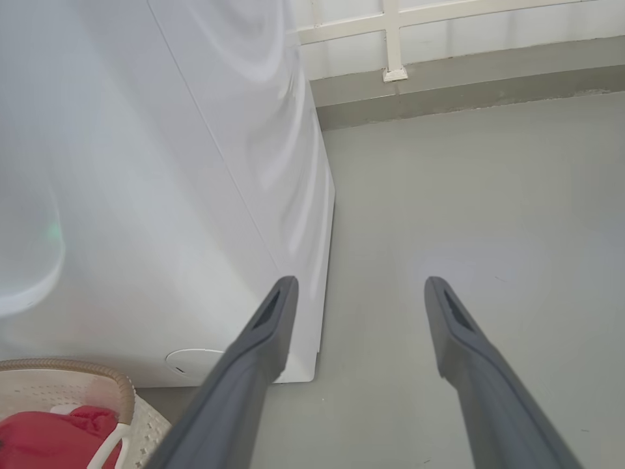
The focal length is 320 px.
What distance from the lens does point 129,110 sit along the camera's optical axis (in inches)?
6.45

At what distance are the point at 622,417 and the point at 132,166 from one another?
481 millimetres

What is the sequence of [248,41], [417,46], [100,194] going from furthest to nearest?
[417,46]
[248,41]
[100,194]

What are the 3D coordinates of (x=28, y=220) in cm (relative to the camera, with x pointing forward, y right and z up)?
(25.8, -21.2, 1.1)

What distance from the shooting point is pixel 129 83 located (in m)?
0.16

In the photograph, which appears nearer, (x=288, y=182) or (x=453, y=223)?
(x=288, y=182)

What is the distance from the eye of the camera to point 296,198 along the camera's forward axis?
39.1cm

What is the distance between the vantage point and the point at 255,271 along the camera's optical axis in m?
0.27

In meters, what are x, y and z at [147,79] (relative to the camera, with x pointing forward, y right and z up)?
(0.167, -0.082, 0.077)

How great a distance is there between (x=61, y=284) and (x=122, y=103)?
0.641 ft

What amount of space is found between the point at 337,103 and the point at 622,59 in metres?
0.71

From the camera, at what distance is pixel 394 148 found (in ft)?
2.45

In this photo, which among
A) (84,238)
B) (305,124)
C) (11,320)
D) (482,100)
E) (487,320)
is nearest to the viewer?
(84,238)

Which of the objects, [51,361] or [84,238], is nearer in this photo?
[84,238]

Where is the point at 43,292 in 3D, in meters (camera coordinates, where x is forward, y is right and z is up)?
(0.299, -0.233, -0.051)

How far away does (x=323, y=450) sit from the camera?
0.35 m

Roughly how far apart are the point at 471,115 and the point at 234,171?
2.426 ft

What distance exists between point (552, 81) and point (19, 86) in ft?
3.14

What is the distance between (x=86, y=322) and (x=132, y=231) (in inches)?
6.45

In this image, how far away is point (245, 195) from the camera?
0.26m

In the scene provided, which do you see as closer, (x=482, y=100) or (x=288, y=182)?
(x=288, y=182)

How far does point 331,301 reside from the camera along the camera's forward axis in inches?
19.23

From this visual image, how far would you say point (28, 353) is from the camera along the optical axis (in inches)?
15.75
